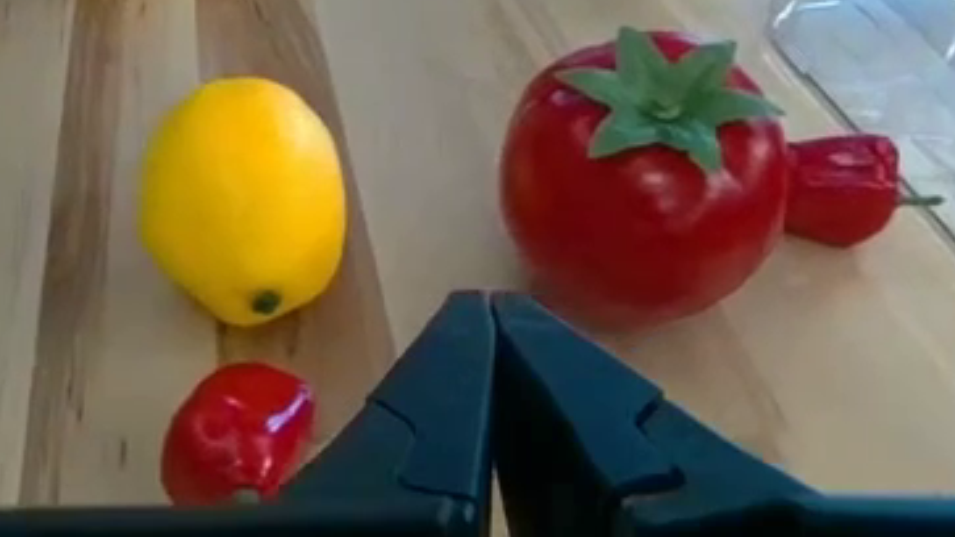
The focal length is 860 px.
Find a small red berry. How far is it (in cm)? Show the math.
Location: (232, 430)
Opposite edges: (167, 434), (311, 434)
Size in pixels = 311 - 167 = 144 px
True size ≈ 3.0 cm
Distance = focal length · true size / size in pixels = 860 · 3.0 / 144 = 17.9 cm
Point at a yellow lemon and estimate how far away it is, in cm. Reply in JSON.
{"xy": [243, 198], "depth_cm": 19.7}
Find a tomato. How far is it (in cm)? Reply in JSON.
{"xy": [643, 180], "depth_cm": 18.4}
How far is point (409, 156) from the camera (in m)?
0.267
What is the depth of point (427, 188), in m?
0.258
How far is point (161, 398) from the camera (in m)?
0.203
